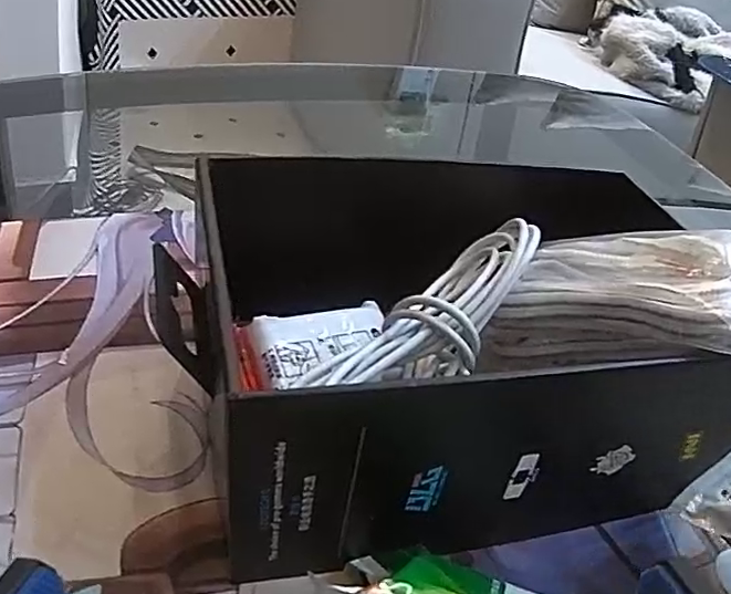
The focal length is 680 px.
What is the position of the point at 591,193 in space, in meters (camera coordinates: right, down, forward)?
(0.093, -0.044, 0.268)

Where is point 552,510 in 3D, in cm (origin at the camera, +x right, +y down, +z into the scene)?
(5.7, 6.4, 19.4)

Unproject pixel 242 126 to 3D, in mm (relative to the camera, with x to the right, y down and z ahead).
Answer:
(-88, -125, 478)

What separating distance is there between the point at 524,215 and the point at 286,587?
168 mm

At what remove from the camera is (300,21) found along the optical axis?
60.34 inches

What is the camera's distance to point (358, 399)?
5.66 inches

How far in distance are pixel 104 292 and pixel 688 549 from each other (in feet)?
0.826

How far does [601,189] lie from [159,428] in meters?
0.196

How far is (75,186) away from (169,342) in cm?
22.7

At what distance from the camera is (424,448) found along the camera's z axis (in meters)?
0.159

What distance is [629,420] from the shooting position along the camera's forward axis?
0.175m

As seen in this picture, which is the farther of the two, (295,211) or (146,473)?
(295,211)

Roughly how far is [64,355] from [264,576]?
123mm

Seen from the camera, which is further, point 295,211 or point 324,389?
point 295,211

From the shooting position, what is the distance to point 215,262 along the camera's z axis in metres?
0.174

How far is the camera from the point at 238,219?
23.9 centimetres

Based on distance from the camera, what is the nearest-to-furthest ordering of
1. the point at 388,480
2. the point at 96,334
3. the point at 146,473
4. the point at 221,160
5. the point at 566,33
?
the point at 388,480
the point at 146,473
the point at 221,160
the point at 96,334
the point at 566,33

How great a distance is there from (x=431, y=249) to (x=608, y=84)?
1.008 metres

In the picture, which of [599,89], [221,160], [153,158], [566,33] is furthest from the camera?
[566,33]

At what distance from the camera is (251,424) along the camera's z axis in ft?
0.461

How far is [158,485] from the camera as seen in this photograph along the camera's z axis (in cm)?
20.1

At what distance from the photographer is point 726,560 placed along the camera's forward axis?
0.196 metres

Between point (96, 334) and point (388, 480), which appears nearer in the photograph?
point (388, 480)
